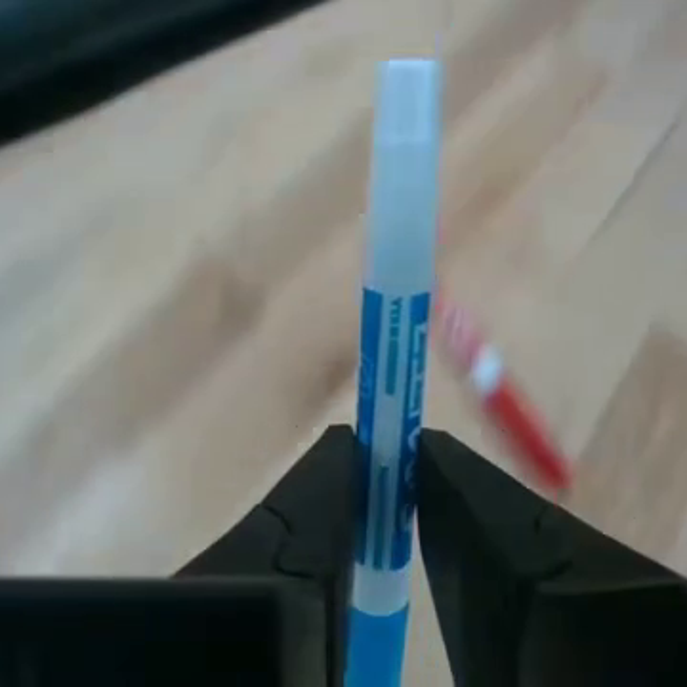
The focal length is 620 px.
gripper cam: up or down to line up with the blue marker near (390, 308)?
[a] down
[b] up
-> b
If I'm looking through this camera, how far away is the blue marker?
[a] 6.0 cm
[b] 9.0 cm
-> b
